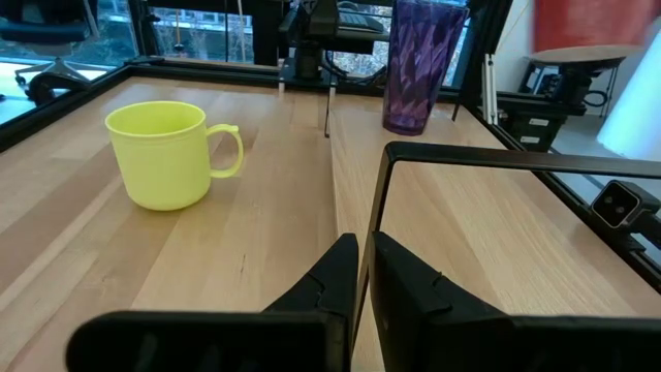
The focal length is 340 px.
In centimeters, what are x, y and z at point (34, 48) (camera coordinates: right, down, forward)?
(-217.1, -102.4, 240.6)

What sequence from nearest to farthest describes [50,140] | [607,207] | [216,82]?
1. [607,207]
2. [50,140]
3. [216,82]

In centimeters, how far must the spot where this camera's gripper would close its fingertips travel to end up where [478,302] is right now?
5.1

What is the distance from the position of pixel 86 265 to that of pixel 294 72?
0.56 m

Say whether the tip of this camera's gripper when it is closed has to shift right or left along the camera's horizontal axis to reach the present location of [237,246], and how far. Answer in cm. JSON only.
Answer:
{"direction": "left", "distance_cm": 10.1}

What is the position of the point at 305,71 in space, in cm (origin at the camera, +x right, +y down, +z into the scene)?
(-6.0, -24.9, 71.0)

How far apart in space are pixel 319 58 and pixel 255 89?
15.0 cm

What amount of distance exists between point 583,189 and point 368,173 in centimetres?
32.3

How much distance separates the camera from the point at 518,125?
81.1 cm

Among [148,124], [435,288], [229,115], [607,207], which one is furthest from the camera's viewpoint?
[229,115]

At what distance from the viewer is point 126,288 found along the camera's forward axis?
0.26m

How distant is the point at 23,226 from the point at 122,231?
0.09m

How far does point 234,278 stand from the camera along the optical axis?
0.934ft

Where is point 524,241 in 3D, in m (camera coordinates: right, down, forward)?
(0.174, 0.048, 0.303)

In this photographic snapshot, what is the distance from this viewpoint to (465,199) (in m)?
0.35

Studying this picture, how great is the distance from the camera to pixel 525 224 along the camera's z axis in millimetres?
323

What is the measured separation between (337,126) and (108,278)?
0.32 metres

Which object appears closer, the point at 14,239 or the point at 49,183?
the point at 14,239

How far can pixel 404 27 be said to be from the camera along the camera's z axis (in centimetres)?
40.5

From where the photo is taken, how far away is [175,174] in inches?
12.70

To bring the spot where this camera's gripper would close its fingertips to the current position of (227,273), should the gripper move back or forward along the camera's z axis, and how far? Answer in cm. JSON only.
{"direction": "forward", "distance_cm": 17.9}

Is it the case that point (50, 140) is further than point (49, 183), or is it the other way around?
point (50, 140)

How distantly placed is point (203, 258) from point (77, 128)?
0.34m

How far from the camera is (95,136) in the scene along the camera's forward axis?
0.46m

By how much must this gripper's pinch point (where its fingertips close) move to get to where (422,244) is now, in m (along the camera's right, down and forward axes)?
(0.067, 0.028, 0.177)

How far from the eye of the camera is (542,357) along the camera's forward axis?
0.04 metres
